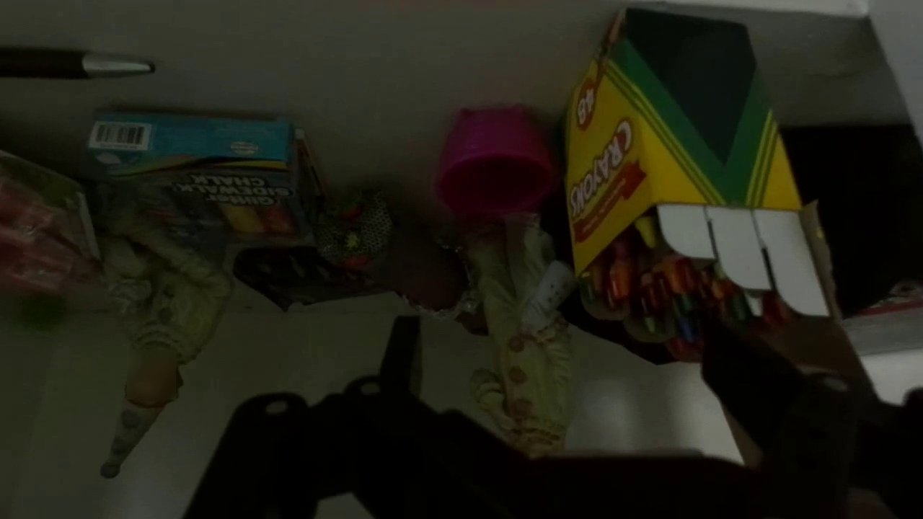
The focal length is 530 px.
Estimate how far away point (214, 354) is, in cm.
51.3
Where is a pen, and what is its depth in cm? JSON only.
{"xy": [46, 63], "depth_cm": 20.8}
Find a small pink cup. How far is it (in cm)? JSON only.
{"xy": [495, 179], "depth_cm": 27.5}
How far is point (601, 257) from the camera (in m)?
0.207
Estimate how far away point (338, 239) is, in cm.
29.2
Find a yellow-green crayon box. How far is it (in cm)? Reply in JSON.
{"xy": [674, 143], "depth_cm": 17.7}
